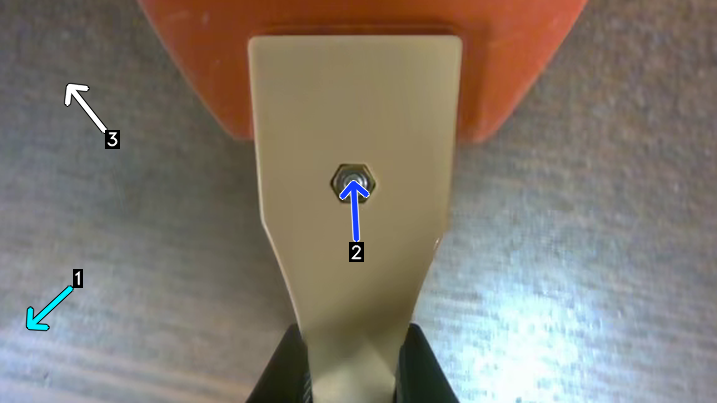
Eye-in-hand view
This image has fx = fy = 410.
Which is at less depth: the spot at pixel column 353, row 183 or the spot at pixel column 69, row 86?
The spot at pixel column 353, row 183

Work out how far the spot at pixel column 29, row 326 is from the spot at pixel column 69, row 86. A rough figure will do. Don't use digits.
Seven centimetres

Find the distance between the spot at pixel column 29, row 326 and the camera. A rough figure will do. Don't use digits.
Eleven centimetres

